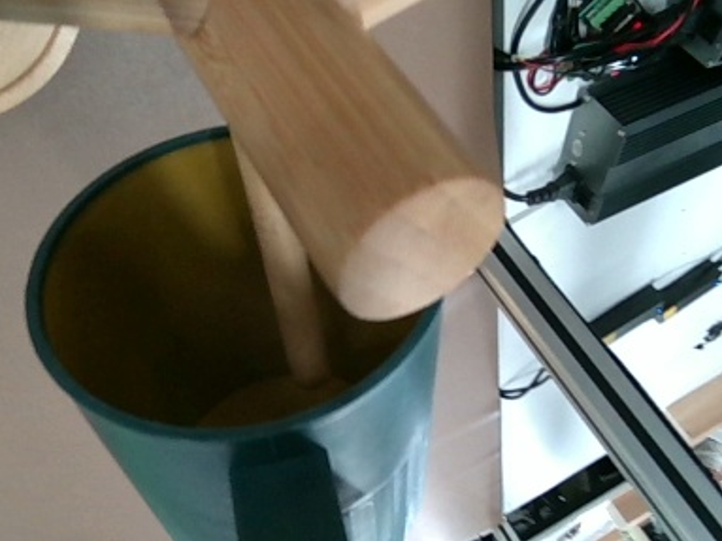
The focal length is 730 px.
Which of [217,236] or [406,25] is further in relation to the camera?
[406,25]

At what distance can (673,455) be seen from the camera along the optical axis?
20.52 inches

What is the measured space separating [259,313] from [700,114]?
1.752 ft

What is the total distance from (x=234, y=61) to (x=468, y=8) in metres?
0.403

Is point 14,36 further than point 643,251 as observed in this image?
No

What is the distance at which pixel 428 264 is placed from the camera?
0.093 meters

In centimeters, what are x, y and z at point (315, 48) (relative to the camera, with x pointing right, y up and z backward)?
(-0.6, 2.9, -9.8)

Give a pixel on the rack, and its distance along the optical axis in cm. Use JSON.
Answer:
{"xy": [306, 85], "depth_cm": 9.5}

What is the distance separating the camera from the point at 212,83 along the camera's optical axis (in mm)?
109

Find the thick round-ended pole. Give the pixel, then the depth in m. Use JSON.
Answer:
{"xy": [325, 123], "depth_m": 0.091}

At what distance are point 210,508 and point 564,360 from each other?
48.9cm

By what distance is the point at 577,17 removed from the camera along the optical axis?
53.3 centimetres

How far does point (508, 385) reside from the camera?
1018 millimetres

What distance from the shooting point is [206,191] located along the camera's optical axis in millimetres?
168

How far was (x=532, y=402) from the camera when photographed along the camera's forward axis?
1145 millimetres

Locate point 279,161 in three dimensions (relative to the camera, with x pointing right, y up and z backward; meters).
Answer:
(-0.010, 0.014, -0.095)

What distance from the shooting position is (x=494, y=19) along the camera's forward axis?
0.510 meters

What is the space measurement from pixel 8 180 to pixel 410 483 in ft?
1.075

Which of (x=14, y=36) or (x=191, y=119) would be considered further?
(x=191, y=119)
